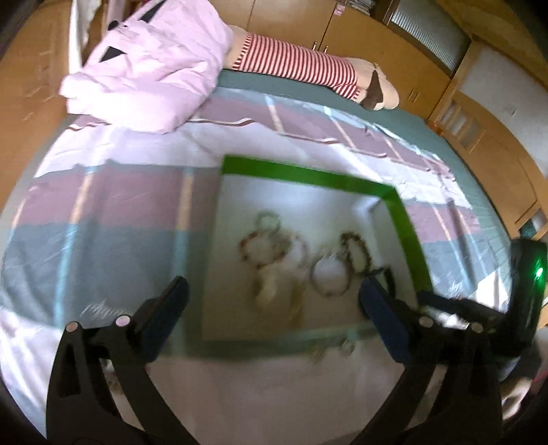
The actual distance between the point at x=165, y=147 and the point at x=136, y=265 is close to 8.7 inches.
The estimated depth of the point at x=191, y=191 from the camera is 11.4 inches.
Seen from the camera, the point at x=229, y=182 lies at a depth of 11.1 inches.
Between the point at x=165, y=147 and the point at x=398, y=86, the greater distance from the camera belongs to the point at x=398, y=86.
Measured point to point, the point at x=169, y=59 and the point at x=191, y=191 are 12.5 inches apart.
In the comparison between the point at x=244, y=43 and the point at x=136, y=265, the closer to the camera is the point at x=136, y=265.
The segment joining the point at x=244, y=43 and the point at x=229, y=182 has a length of 26.8 inches.
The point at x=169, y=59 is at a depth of 12.3 inches.
